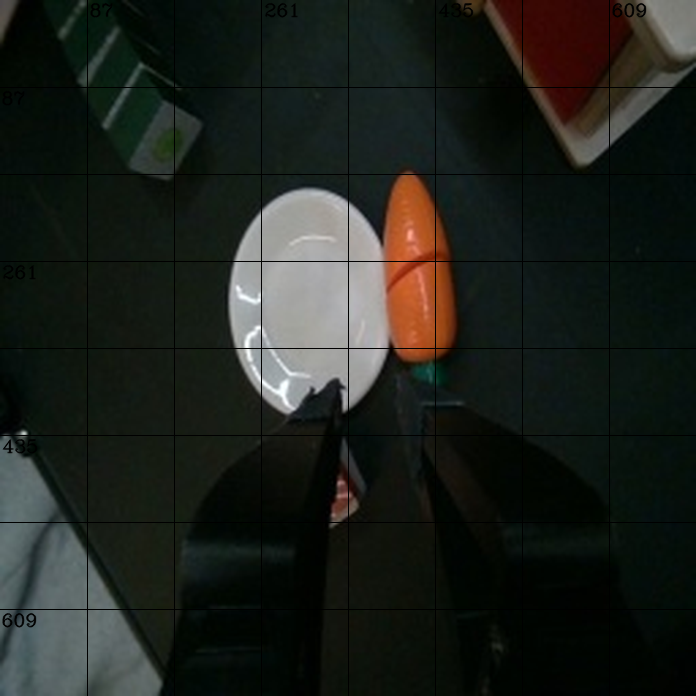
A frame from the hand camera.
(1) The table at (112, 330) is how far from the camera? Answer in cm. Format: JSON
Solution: {"value_cm": 27.2}
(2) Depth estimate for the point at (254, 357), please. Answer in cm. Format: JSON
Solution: {"value_cm": 24.0}
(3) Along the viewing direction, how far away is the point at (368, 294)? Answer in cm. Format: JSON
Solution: {"value_cm": 22.5}
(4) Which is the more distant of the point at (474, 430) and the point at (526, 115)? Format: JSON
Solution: {"value": "point at (526, 115)"}
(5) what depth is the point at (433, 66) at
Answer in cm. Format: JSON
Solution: {"value_cm": 21.7}
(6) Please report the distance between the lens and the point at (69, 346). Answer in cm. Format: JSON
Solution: {"value_cm": 28.1}
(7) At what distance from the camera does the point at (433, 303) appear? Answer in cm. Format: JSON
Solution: {"value_cm": 20.1}
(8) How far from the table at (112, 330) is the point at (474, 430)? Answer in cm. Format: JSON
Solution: {"value_cm": 25.0}
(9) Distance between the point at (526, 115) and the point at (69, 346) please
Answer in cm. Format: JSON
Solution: {"value_cm": 29.5}
